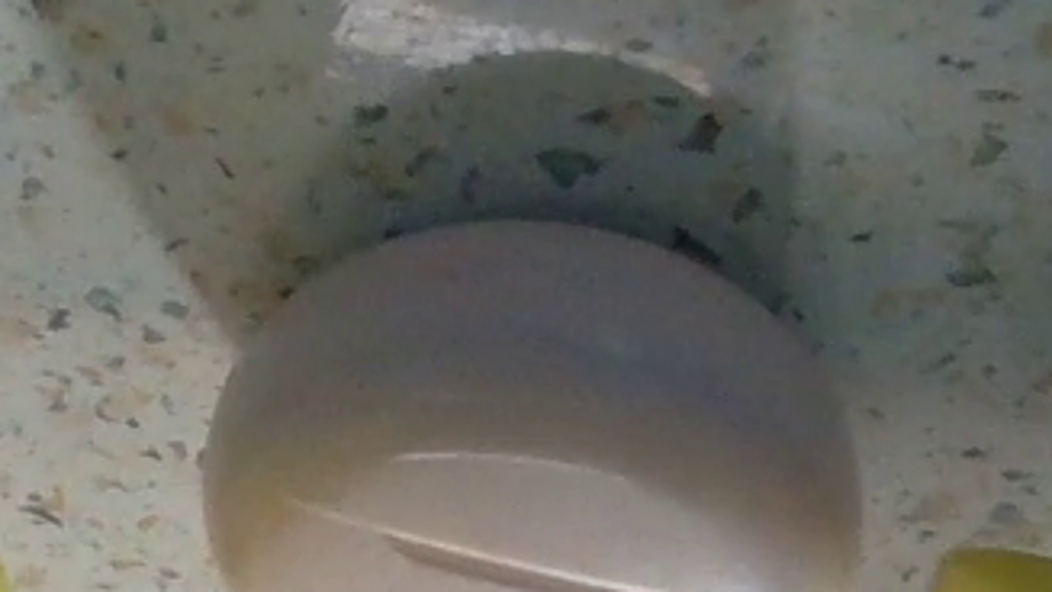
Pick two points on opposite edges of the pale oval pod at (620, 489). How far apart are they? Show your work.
Actual size ≈ 4.5 cm
Edges: (204, 489), (857, 489)
Apparent size = 857 - 204 = 653 px
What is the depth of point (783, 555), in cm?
8.2
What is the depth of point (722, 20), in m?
0.08
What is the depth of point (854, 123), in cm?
8.8
